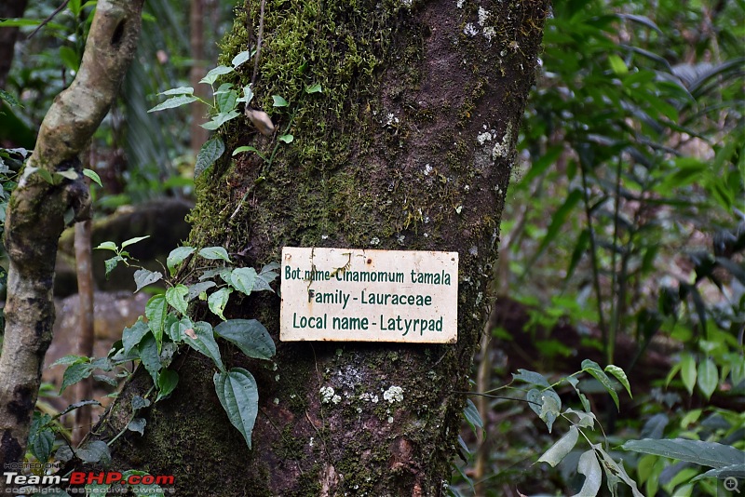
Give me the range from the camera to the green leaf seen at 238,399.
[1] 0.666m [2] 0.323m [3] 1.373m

3

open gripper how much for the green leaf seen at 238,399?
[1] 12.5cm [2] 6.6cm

2

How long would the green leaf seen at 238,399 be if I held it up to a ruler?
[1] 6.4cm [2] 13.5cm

2

